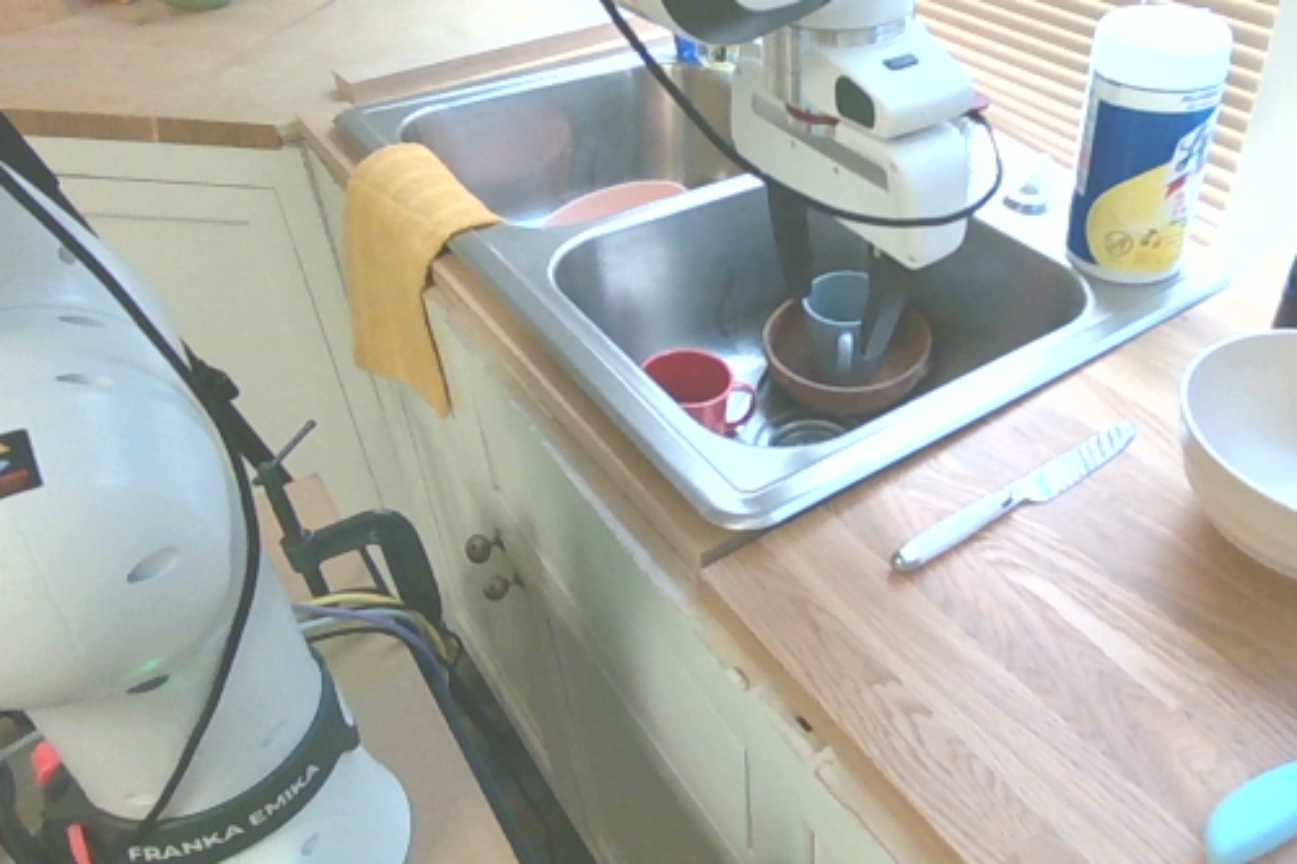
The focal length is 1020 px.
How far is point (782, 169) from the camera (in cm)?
66.3
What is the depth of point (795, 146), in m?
0.640
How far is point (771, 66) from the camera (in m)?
0.580
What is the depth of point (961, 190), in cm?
56.6
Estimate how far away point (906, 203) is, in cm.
55.8
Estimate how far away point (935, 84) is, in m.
0.542
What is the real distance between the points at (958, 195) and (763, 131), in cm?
15.9
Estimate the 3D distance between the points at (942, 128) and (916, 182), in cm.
3.6
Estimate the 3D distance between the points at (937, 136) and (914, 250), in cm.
6.4
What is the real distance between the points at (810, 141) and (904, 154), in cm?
9.8
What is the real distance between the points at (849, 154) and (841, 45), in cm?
7.0
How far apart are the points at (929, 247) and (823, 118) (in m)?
0.098
